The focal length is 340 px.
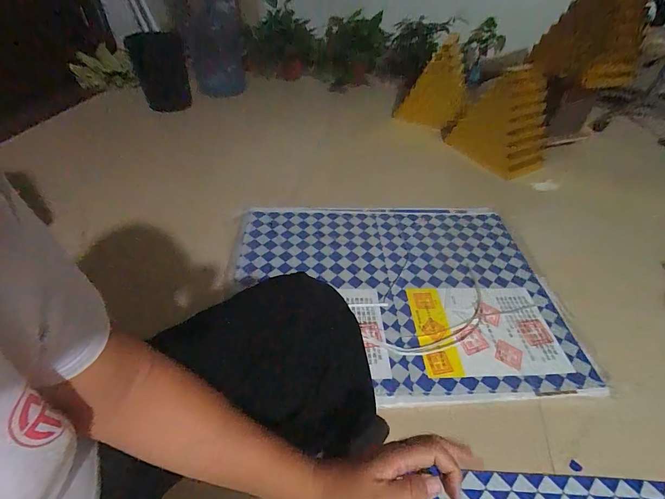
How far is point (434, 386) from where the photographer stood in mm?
775

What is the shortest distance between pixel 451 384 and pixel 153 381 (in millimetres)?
677

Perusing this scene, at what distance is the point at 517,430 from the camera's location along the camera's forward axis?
72.3cm

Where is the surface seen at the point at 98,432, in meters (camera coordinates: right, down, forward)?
(-0.207, 0.162, 0.299)

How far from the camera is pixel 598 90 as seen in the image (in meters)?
1.345

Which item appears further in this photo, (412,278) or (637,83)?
(637,83)

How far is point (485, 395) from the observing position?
77.1 centimetres

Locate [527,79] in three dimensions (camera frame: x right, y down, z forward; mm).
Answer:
(726, -633, 1254)

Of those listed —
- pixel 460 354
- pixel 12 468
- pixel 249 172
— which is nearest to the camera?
pixel 12 468

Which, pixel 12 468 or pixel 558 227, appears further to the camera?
pixel 558 227

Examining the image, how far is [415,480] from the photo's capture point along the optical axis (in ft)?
1.013

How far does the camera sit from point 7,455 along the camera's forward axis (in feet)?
0.639

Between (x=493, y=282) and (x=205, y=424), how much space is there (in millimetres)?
927

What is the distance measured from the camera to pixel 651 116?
151.0 centimetres

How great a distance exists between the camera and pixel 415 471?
12.45 inches

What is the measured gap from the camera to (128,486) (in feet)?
1.922

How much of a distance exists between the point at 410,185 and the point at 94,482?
1.517m

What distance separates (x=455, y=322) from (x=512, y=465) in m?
0.323

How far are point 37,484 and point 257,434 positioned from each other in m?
0.161

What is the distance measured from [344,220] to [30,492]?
3.392ft

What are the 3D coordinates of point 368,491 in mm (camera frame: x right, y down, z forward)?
(31, 209, 292)

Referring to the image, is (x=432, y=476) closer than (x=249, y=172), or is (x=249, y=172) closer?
(x=432, y=476)

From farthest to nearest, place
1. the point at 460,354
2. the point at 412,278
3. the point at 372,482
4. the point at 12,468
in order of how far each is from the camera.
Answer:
the point at 412,278, the point at 460,354, the point at 372,482, the point at 12,468
